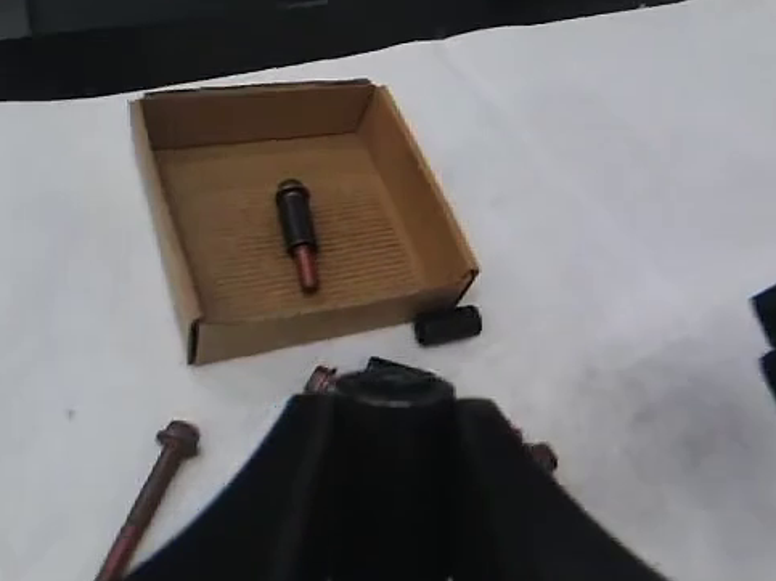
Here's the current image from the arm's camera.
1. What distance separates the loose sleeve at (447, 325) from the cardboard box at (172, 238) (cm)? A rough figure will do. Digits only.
15
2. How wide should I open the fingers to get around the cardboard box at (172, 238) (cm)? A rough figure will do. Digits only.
16
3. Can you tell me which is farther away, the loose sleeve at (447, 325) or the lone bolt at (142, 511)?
loose sleeve
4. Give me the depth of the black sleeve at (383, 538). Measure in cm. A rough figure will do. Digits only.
10
